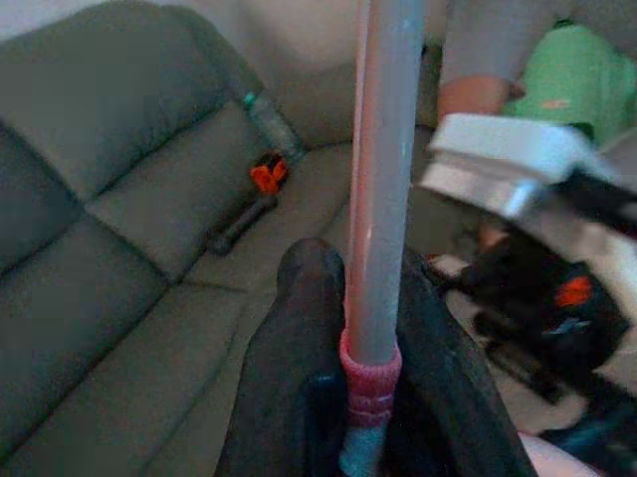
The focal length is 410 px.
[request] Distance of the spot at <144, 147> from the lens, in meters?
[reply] Around 0.940 m.
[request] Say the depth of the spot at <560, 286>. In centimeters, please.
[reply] Around 14.1 cm.
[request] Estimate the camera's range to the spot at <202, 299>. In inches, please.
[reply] Around 32.5 in.
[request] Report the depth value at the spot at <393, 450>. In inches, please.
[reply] Around 2.6 in.
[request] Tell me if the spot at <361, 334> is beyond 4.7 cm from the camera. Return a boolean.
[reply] True
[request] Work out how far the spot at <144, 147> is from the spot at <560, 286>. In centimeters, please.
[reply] Around 97.0 cm.
